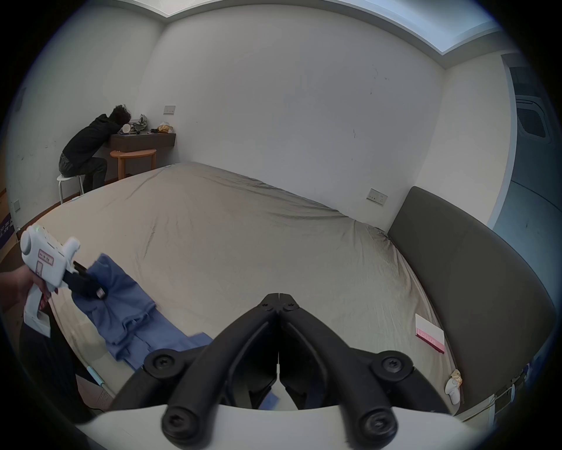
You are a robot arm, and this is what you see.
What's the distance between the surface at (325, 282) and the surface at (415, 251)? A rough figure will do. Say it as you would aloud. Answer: Thirty-two inches.
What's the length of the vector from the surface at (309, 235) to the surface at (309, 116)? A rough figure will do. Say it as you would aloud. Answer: Thirty-seven inches.
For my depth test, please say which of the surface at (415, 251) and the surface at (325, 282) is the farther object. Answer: The surface at (415, 251).
